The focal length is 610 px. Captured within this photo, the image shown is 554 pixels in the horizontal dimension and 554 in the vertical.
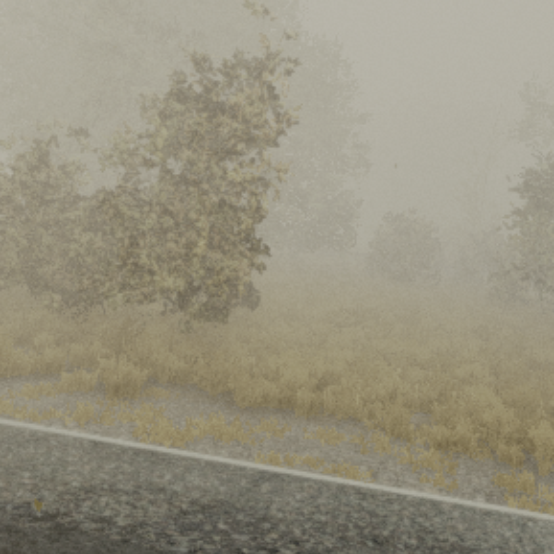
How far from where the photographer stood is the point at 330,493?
245 inches

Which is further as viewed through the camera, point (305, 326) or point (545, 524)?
point (305, 326)

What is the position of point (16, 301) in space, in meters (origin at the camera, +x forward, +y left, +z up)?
(12.93, 5.07, -0.38)

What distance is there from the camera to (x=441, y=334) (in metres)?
15.5

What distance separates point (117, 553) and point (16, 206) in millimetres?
9065

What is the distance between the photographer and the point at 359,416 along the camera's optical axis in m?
9.02

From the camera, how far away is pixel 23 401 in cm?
837

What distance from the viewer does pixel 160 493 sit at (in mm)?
5801

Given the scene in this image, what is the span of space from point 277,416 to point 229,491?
2.87 meters

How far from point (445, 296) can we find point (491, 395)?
15019 mm

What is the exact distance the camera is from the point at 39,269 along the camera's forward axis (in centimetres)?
1251

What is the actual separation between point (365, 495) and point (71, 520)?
267 cm

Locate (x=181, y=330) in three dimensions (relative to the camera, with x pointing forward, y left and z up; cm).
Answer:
(1180, 170, -90)

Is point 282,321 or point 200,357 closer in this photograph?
point 200,357

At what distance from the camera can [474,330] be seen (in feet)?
58.2

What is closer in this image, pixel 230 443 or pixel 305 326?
pixel 230 443

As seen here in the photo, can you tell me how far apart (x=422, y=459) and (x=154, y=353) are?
167 inches

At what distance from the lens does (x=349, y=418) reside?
29.9 feet

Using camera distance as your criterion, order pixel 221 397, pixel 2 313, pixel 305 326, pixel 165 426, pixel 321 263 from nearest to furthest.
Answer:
pixel 165 426
pixel 221 397
pixel 2 313
pixel 305 326
pixel 321 263

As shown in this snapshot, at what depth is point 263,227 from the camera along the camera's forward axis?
27.6m

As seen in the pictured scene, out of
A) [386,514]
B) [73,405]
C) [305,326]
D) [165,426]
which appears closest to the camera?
[386,514]

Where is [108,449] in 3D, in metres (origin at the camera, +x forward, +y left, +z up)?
(6.73, 1.66, -1.68)

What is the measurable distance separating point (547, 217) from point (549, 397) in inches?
371
